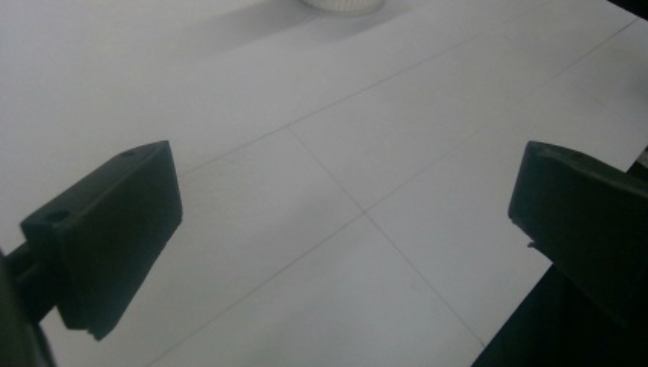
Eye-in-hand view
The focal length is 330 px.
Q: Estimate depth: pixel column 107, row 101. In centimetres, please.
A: 24.7 cm from the camera.
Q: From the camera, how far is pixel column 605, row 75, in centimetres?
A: Estimated at 38.2 cm.
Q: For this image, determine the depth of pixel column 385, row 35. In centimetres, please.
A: It's roughly 35.3 cm from the lens.
